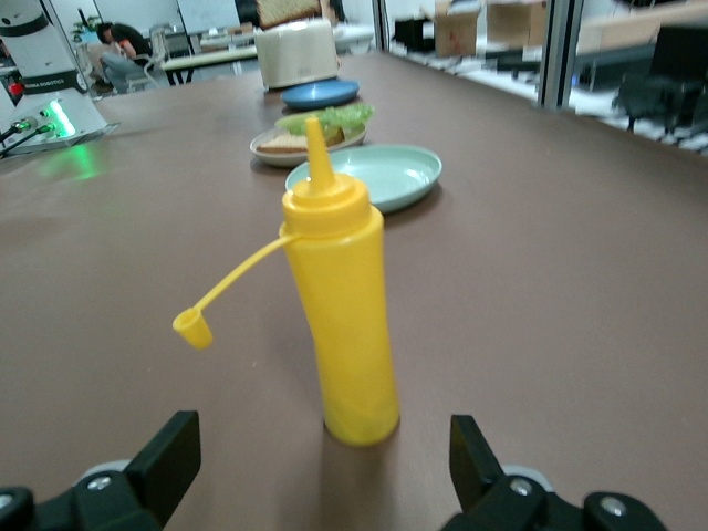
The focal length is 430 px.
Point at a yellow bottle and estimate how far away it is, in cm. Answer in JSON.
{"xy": [335, 249], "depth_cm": 17.4}
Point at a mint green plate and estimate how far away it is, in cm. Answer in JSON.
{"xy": [399, 174], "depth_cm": 57.1}
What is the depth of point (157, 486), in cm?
11.8
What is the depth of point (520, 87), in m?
0.93
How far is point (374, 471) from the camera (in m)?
0.23
